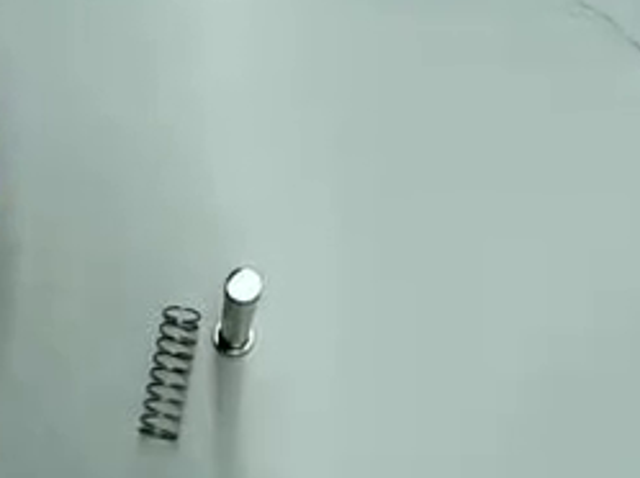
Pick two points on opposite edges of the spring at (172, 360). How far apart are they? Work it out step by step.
Physical size ≈ 5.5 cm
Endpoints: (155, 438), (184, 307)
Apparent size = √((184 - 155)² + (438 - 307)²) = 134 px
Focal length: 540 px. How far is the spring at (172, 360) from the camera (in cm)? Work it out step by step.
Distance = focal length × physical size / apparent size = 540 × 5.5 / 134 = 22.2 cm
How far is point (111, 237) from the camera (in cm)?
23.4
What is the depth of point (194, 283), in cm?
23.0
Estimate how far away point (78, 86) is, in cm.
26.3
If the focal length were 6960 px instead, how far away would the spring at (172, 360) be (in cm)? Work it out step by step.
Distance = focal length × physical size / apparent size = 6960 × 5.5 / 134 = 285.7 cm
